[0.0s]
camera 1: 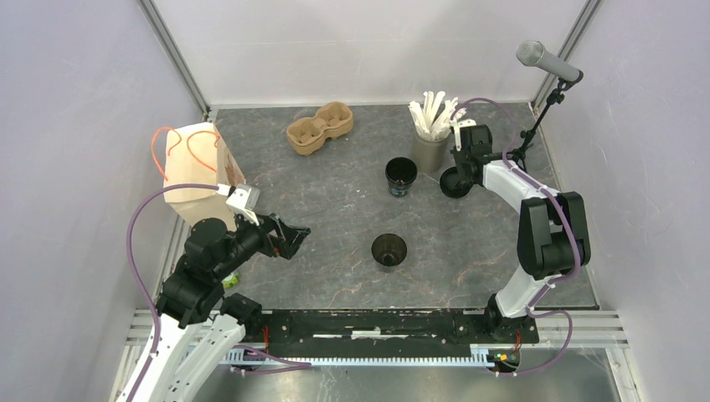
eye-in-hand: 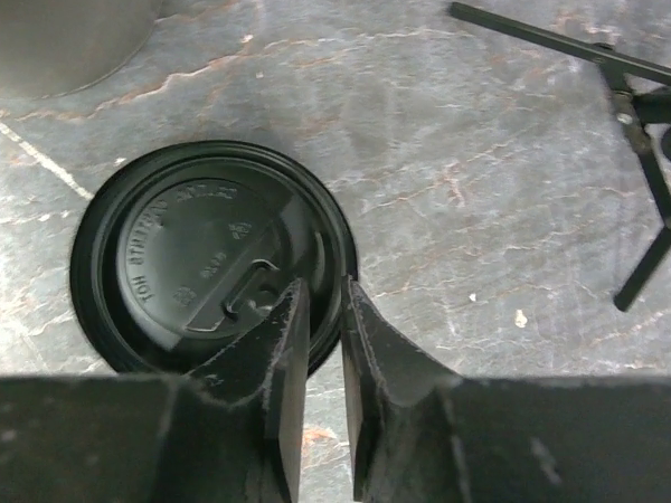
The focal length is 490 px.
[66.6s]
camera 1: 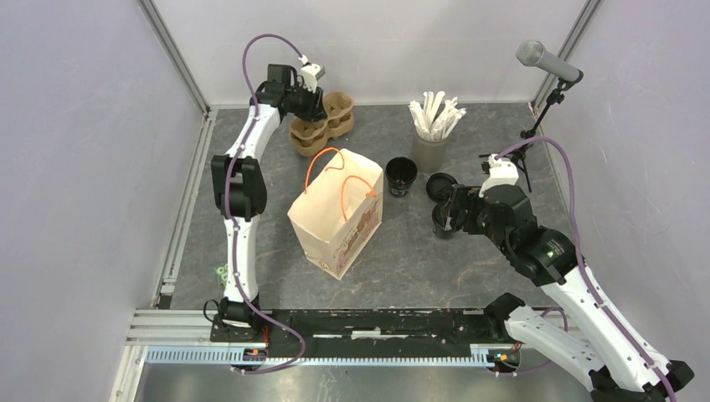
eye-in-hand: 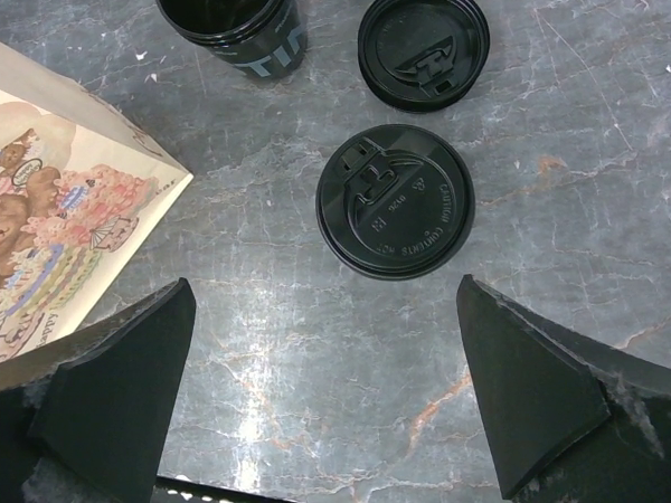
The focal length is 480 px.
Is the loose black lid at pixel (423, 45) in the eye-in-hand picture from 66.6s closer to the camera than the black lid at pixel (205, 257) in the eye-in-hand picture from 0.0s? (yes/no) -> No.
